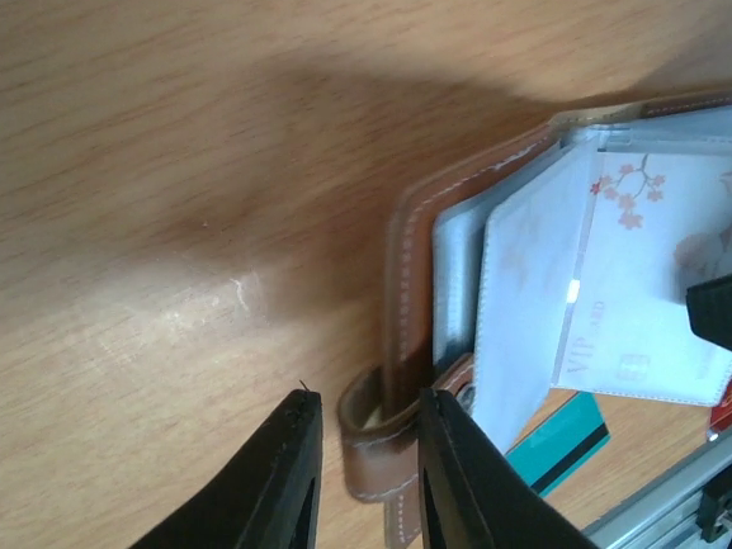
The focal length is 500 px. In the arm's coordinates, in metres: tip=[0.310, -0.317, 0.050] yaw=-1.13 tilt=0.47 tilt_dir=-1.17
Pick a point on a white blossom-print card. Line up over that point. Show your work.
White blossom-print card: at (680, 219)
Going straight down, the gripper lands at: (303, 313)
Offset right in the image ≈ 0.103 m
Offset up in the image ≈ 0.017 m
Image right, in the arm's axes = (cos(yaw), sin(yaw)) = (cos(-1.13), sin(-1.13)) = (0.427, -0.904)
Image up, in the arm's axes = (-sin(yaw), cos(yaw)) = (0.904, 0.427)
Move = offset right * image right + offset up * image up = 0.103 * (0.427, -0.904) + 0.017 * (0.904, 0.427) = (0.059, -0.086) m
Target = tip + move = (0.310, -0.317) + (0.059, -0.086) = (0.369, -0.403) m
Distance to move = sqrt(0.059^2 + (-0.086)^2) = 0.104 m
Lined up already (within 0.02 m)? 0.104 >= 0.02, so no
